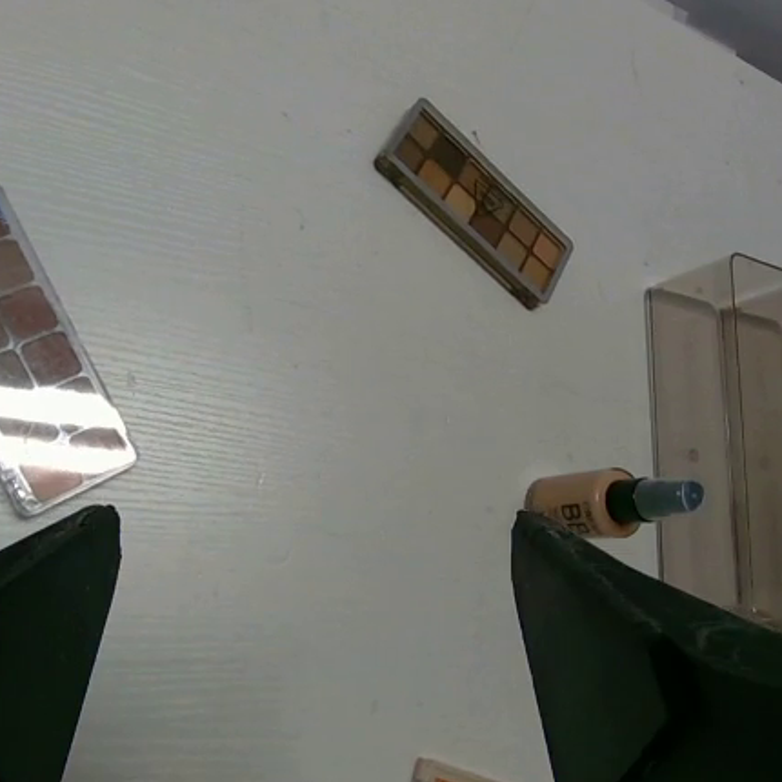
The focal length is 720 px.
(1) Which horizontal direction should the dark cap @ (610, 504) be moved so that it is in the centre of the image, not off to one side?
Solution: left
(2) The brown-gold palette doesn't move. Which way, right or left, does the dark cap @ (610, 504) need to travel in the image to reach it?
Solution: left
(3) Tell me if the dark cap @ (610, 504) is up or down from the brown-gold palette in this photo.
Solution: down
